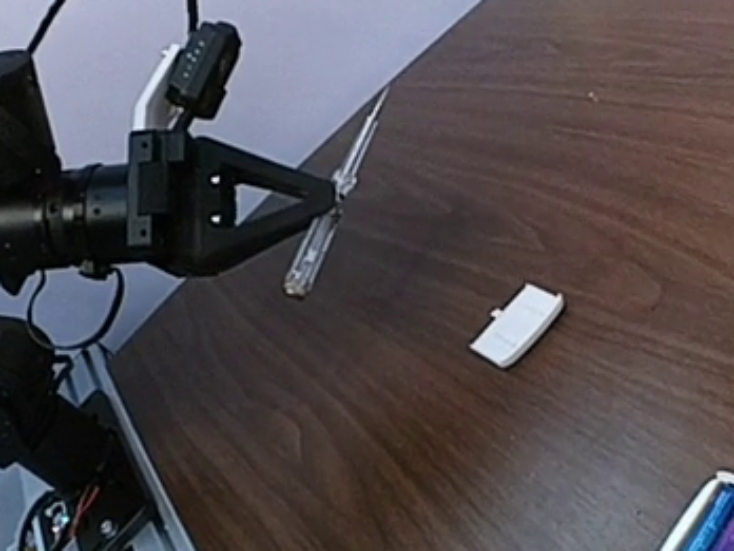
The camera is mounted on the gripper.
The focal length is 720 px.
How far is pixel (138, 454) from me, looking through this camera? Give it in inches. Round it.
About 20 inches.

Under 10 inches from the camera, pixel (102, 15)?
No.

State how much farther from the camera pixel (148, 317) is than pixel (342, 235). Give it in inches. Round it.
About 6 inches.

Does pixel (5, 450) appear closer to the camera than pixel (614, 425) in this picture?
No.

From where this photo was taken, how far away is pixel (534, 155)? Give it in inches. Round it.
About 19 inches.

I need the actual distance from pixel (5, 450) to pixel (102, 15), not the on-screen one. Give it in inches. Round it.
About 16 inches.

